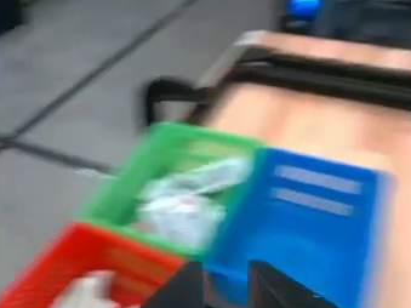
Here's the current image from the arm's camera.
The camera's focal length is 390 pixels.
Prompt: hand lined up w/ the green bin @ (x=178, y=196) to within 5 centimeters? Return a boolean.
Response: false

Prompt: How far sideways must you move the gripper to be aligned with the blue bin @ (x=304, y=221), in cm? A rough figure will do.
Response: Looks like 10 centimeters to the right.

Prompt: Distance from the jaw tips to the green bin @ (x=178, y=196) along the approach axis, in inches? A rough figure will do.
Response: I'd say 10 inches.

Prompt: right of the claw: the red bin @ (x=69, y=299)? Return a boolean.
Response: false

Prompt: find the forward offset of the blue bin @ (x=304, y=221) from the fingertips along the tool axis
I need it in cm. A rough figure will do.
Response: About 25 centimeters.

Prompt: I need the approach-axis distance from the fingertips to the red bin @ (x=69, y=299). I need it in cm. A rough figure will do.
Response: Looks like 16 centimeters.

